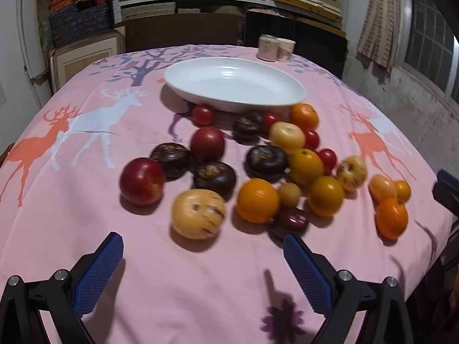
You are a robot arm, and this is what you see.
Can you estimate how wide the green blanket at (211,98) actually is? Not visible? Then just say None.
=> None
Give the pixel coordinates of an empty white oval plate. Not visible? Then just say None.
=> (234,84)
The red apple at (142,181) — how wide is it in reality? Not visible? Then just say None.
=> ~3.9cm
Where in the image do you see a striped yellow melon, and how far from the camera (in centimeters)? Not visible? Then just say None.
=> (198,214), 13.1cm
